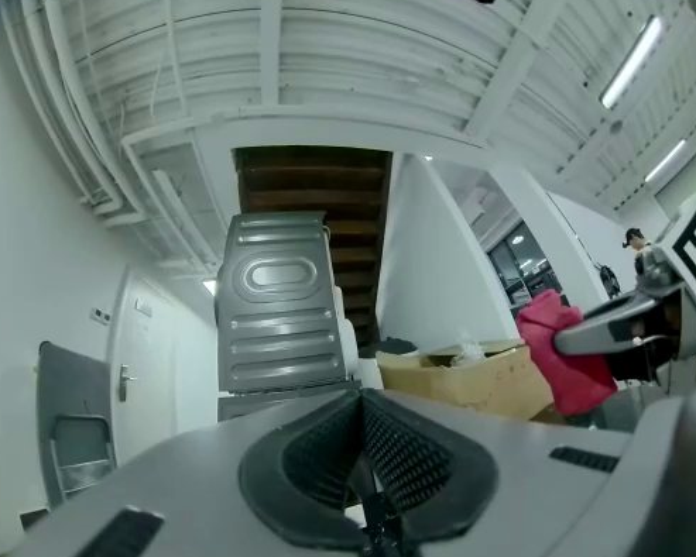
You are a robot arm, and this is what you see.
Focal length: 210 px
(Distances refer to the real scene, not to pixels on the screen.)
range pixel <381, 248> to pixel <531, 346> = 1.9 m
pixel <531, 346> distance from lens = 0.2 m
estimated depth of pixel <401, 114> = 1.4 m
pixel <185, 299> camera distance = 2.7 m
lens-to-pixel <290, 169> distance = 1.6 m
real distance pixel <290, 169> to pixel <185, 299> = 2.5 m
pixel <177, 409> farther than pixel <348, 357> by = 1.1 m
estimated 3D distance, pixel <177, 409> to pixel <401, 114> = 3.8 m
